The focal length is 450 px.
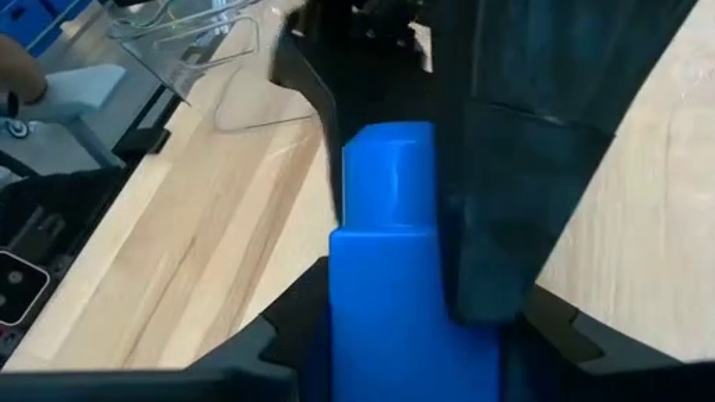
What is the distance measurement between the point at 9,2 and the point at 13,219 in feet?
9.93

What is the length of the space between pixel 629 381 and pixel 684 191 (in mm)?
203

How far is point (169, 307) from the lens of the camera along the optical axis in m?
0.29

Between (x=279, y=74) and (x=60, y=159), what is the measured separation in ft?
6.59

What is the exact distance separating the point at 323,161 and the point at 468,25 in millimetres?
252

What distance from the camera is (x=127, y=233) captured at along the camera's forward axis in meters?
0.35

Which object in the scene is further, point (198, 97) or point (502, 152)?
point (198, 97)

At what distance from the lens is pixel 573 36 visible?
0.07 m

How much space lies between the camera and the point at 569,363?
0.06 m

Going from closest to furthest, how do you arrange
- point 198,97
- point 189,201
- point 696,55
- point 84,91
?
point 696,55, point 189,201, point 198,97, point 84,91

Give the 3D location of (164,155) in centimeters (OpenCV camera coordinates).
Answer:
(-17.0, -4.0, 39.6)

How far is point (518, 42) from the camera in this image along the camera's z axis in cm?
6.5

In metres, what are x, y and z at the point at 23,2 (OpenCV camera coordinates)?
(-2.163, -1.286, 2.881)

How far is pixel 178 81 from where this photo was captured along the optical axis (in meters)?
0.33

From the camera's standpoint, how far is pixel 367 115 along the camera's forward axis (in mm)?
127

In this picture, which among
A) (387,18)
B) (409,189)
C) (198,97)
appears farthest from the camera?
(198,97)

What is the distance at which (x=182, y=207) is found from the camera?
344 millimetres

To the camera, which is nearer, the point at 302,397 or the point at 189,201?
the point at 302,397

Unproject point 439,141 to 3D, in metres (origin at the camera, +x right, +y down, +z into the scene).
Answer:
(0.014, -0.010, 0.075)

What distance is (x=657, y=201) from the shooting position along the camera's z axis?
212 mm

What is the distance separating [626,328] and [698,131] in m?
0.11

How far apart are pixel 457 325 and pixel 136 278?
29.6cm

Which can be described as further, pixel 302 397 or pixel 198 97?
pixel 198 97
